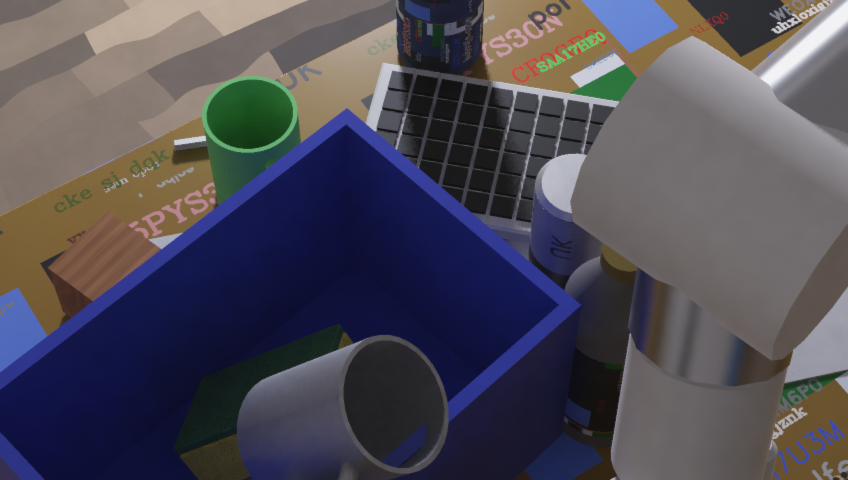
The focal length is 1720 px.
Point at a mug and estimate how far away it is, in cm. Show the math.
Position in the image: (248, 126)
Edges: (207, 144), (299, 128)
Size in the image = √((299 - 207)² + (144 - 128)²) = 93 px
True size ≈ 6.3 cm
Distance from the camera = focal length × true size / size in the image = 1720 × 6.3 / 93 = 116.5 cm
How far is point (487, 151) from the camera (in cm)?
124.5
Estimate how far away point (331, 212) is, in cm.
112.9
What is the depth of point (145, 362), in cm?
107.3
